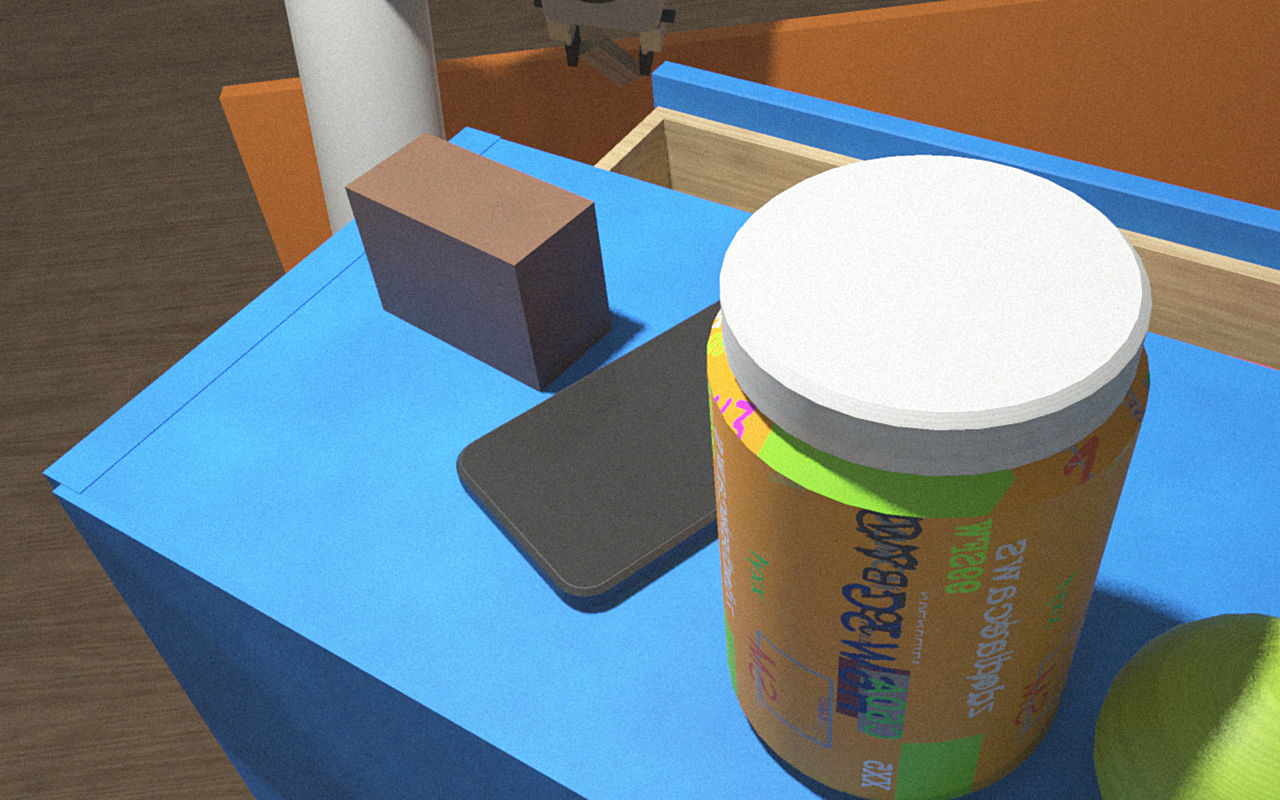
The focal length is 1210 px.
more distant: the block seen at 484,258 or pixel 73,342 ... pixel 73,342
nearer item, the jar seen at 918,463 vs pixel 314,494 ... the jar seen at 918,463
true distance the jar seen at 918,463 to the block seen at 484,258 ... 19 cm
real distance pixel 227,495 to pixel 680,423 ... 14 cm
